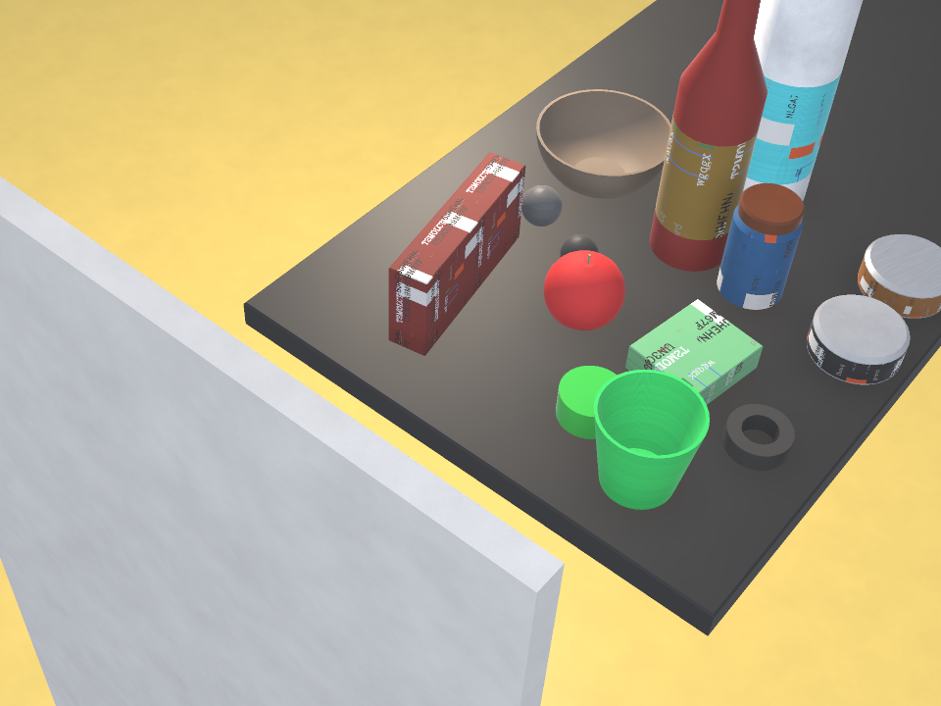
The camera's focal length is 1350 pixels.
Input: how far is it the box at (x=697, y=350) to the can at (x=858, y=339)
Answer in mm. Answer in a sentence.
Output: Measured in 3D, the distance from the box at (x=697, y=350) to the can at (x=858, y=339) is 143 millimeters.
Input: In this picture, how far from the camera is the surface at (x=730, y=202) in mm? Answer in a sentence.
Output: The scene depth at the surface at (x=730, y=202) is 1225 millimeters.
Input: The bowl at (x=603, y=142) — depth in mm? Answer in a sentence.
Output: In this image, the depth of the bowl at (x=603, y=142) is roughly 1389 millimeters.
